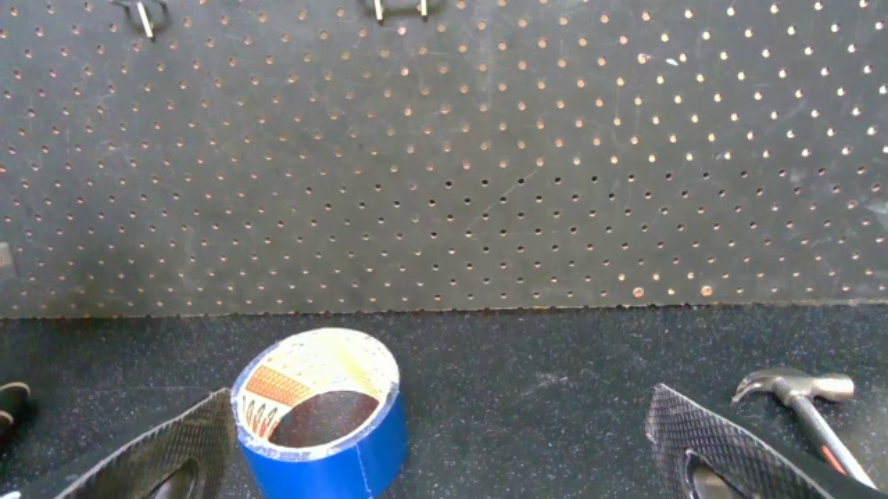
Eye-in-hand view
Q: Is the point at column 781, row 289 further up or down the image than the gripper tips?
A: Up
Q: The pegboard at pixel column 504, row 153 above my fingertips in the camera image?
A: Yes
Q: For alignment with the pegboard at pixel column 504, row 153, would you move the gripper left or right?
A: Right
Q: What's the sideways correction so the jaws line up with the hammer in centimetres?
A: Right by 20.5 cm
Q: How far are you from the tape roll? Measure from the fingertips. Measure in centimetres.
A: 21.7 cm
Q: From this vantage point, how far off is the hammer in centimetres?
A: 26.5 cm
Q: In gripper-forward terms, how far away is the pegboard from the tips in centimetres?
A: 23.9 cm
